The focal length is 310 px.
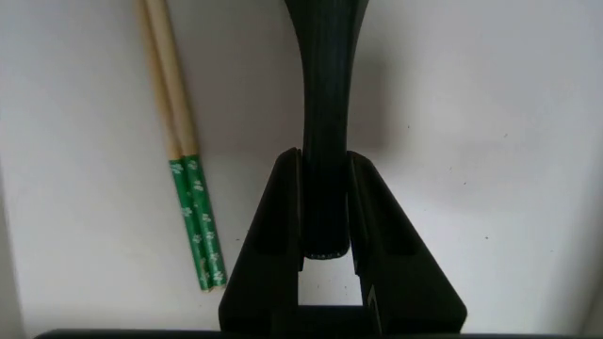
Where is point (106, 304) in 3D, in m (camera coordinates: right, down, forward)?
(-0.115, 0.081, 0.182)

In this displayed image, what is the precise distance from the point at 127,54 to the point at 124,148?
4.8 cm

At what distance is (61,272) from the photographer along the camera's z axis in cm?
17.5

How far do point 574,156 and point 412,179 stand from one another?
86mm

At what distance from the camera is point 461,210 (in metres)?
0.171

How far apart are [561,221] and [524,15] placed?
11.5cm

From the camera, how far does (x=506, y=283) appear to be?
7.37 inches

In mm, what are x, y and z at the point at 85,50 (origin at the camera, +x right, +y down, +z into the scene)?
(-104, -58, 146)

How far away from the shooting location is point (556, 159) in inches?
6.33

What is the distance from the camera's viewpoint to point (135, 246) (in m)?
0.175

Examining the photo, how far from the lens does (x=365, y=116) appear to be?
153mm

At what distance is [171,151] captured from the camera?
15.9cm

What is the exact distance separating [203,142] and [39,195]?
9.3cm

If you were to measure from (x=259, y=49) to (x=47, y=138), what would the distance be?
11.8 cm

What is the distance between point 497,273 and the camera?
7.28 inches

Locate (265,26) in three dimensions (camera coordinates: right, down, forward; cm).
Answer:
(-1.7, -7.1, 15.2)

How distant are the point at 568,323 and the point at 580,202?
83 millimetres

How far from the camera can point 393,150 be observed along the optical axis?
159 millimetres
